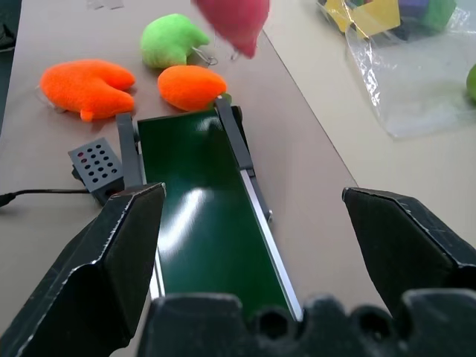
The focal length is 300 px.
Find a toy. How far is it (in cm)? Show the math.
Position in the image: (86, 87)
Edges: (42, 90), (121, 90)
Span in the image = 121 − 42 = 79 px
Real span ≈ 8.4 cm
Depth = focal length × real span / span in the image = 300 × 8.4 / 79 = 31.9 cm
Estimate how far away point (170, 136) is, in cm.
26.8
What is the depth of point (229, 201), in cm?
23.5
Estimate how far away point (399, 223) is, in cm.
7.1
